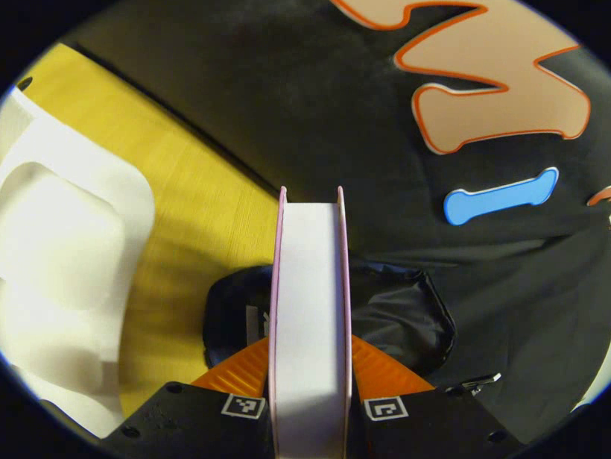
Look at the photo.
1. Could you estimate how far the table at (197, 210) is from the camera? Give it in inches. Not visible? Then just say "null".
I'd estimate 13.7 in.
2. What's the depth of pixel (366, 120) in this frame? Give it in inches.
Around 9.4 in.
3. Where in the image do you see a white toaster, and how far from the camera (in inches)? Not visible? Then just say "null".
null
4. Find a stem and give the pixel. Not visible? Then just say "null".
null
